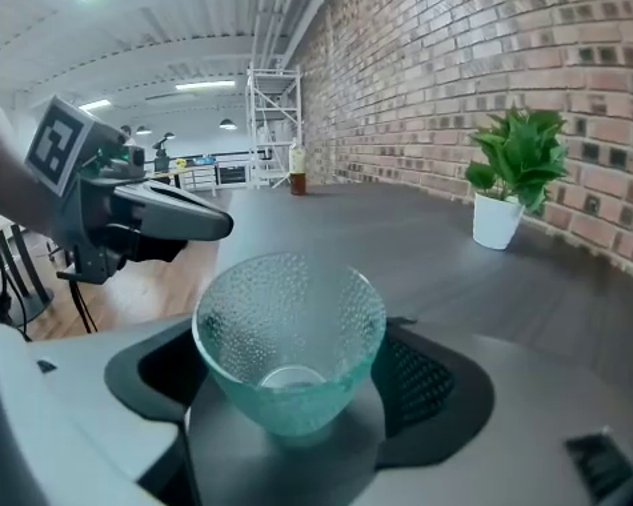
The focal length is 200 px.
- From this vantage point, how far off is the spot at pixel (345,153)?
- Its depth is about 136.6 cm.
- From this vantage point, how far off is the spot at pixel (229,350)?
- Its depth is about 9.5 cm.
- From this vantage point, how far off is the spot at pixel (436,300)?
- Its depth is about 23.9 cm.
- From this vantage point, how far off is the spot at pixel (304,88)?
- Its depth is about 183.0 cm.
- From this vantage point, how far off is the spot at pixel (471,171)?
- Its depth is about 34.3 cm.
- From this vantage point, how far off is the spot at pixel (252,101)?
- Its depth is about 180.1 cm.
